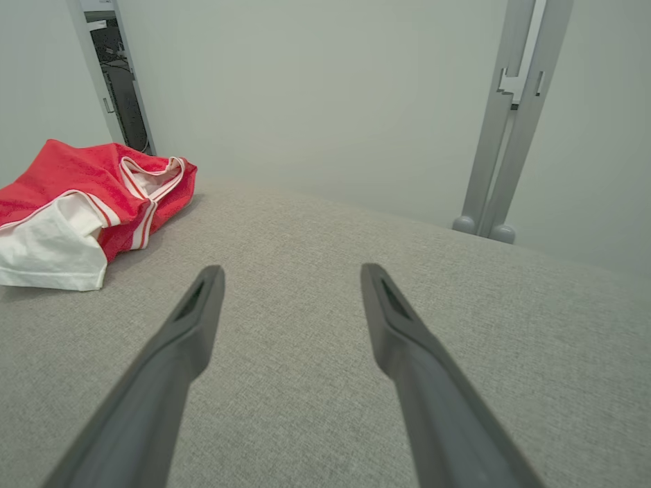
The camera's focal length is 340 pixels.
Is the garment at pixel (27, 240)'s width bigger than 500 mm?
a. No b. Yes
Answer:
a. No
